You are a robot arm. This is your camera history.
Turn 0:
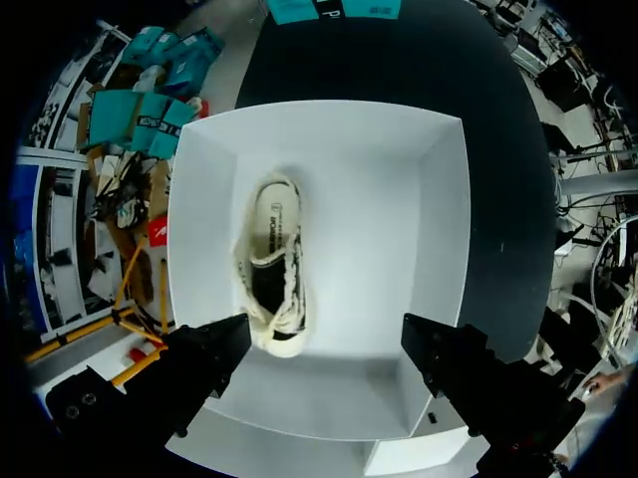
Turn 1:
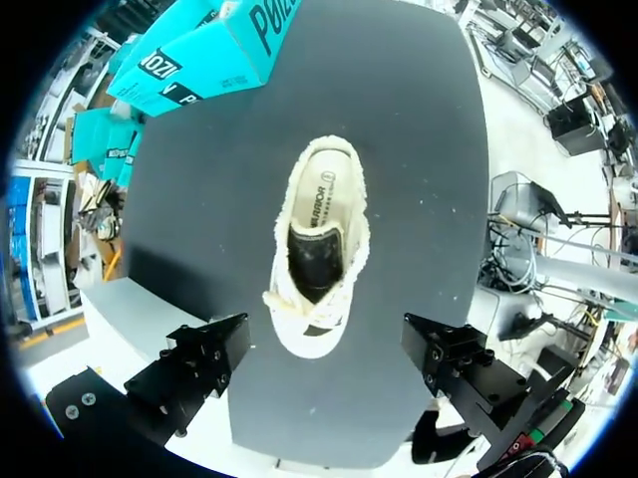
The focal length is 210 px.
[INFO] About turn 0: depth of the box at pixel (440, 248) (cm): 21.2
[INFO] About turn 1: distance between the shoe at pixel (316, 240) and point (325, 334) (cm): 10.8
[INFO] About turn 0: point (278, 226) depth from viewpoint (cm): 27.6
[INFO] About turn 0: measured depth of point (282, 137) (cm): 24.3
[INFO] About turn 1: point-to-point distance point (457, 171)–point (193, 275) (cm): 42.9
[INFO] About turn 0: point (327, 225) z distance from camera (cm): 30.1
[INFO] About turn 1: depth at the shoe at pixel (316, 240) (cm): 19.2
